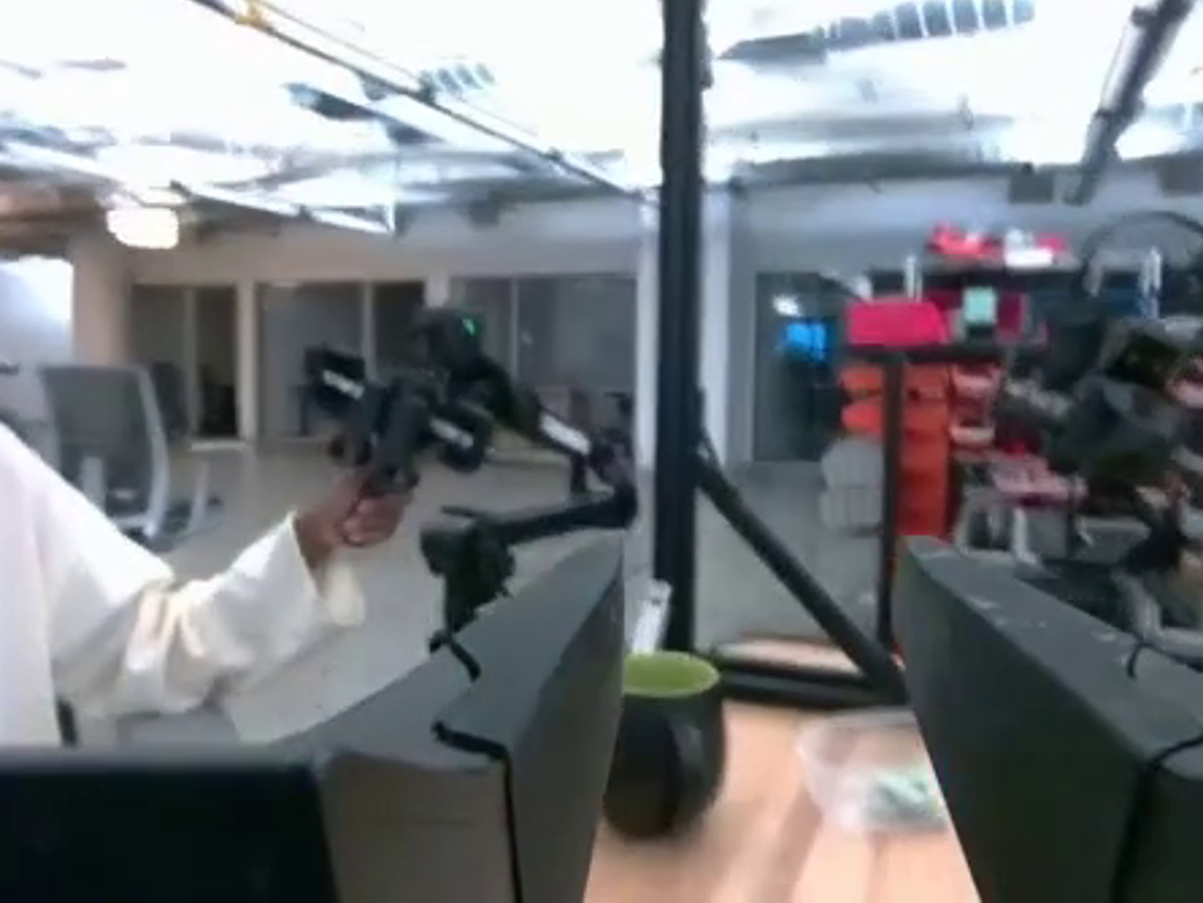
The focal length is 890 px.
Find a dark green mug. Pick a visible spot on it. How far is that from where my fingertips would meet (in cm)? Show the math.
Where the fingertips would meet: pixel (752, 572), depth ~ 10.9 cm
Dark green mug: pixel (671, 744), depth ~ 57.1 cm
Ahead = object depth - fingertip depth = 57.1 - 10.9 = 46.2 cm
Right of the fingertips ~ -0.7 cm
Down from the fingertips ~ 19.0 cm
Straight-line distance = sqrt(ahead**2 + right**2 + down**2) = sqrt(46.2**2 + (-0.7)**2 + 19.0**2) = 50.0 cm
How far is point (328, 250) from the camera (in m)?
4.889
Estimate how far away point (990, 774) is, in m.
0.081
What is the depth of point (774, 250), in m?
4.785
